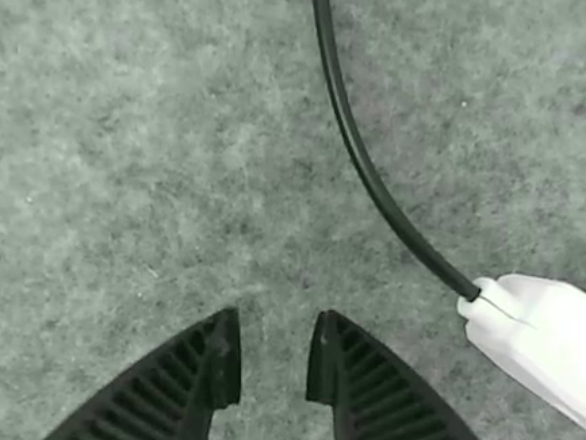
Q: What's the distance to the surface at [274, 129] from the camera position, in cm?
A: Estimated at 14cm.
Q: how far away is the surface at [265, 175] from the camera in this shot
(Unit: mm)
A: 141mm or so.
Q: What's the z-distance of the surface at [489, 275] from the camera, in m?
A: It's about 0.15m away.
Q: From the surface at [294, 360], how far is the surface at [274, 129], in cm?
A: Looks like 5cm.
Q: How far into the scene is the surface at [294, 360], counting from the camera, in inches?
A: 6in.
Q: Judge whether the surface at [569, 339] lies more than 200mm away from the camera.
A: no
